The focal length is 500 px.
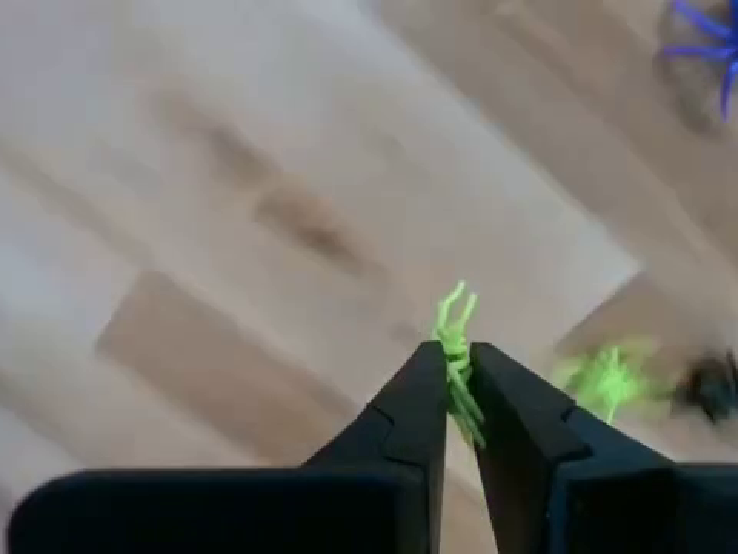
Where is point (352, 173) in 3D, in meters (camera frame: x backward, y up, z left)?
(-0.129, 0.027, 0.004)

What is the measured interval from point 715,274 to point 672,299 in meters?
0.01

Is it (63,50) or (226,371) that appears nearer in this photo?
(63,50)

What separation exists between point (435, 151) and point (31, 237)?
122 millimetres

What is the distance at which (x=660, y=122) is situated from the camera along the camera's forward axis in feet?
0.36

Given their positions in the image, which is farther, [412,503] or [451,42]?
[451,42]

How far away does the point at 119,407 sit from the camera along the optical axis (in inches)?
7.00

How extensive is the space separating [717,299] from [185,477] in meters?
0.14

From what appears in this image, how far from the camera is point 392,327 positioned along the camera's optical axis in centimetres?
14.5

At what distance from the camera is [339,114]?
12.4cm

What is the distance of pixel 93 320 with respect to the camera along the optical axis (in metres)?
0.16

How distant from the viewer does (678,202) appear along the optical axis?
0.380 feet

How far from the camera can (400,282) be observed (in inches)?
5.47

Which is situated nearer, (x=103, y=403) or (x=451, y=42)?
(x=451, y=42)

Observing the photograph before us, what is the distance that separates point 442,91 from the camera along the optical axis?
0.383ft

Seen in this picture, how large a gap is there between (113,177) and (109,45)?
3.4 centimetres

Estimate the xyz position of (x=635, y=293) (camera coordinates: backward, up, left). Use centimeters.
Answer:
(-12.7, -0.4, -7.1)
